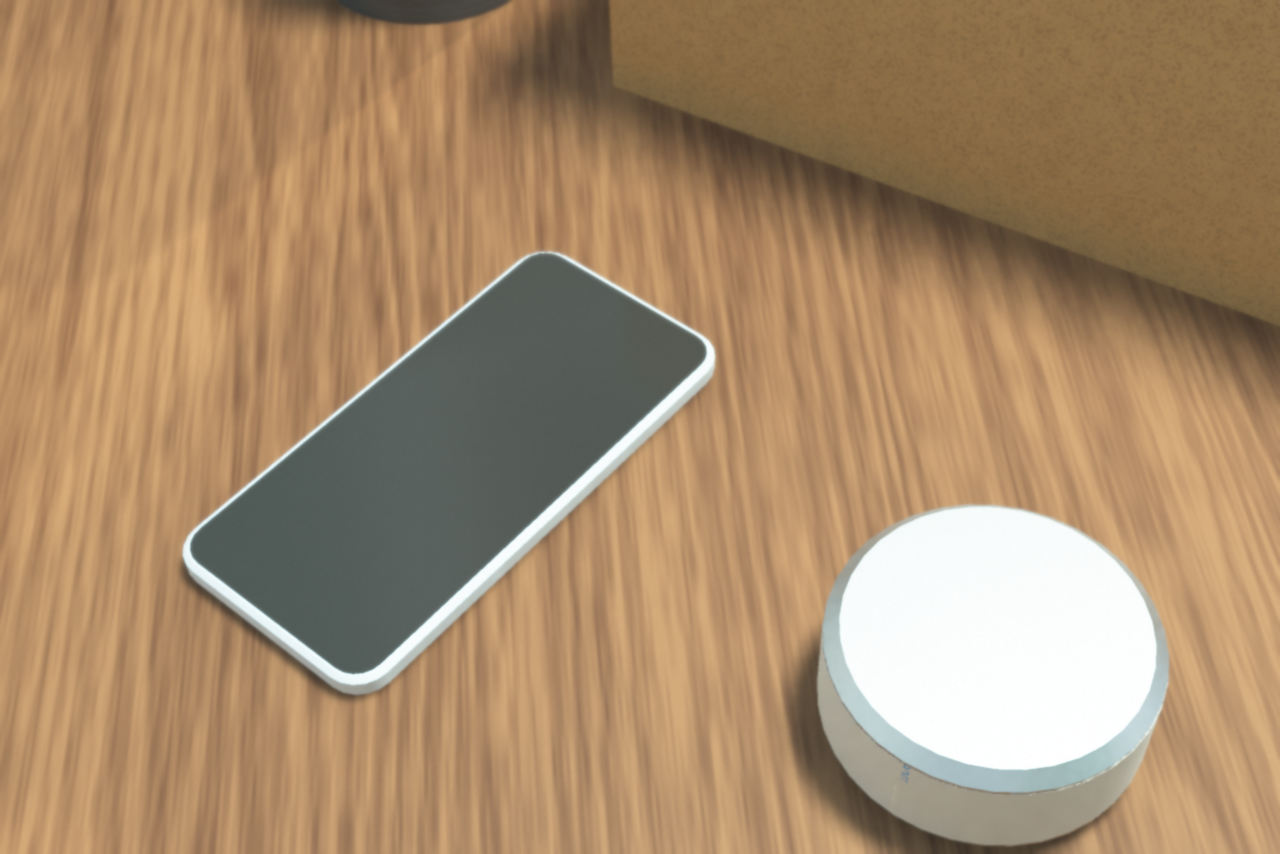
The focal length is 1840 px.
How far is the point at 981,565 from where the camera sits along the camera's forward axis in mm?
467

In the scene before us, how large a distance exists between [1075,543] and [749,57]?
0.703 ft

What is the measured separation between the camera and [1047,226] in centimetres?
58.6

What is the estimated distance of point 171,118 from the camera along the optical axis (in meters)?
0.640

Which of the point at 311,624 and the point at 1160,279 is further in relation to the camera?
the point at 1160,279

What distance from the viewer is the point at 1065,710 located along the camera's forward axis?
439 millimetres

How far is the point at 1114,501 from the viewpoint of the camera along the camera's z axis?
523mm

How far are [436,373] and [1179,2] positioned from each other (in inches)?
9.28

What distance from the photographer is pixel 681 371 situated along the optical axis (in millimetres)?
548

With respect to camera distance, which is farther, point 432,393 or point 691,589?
point 432,393

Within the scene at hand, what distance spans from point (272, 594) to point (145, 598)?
39 mm

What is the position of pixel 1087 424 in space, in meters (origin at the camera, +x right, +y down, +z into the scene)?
(0.132, -0.001, 0.542)

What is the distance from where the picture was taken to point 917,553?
47.0 centimetres

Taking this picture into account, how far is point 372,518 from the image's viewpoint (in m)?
0.515

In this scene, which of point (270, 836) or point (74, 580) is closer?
point (270, 836)

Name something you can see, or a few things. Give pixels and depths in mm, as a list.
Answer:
- can (990, 674): 446 mm

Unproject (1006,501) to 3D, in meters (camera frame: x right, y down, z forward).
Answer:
(0.104, 0.021, 0.524)

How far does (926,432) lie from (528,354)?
12.1 centimetres
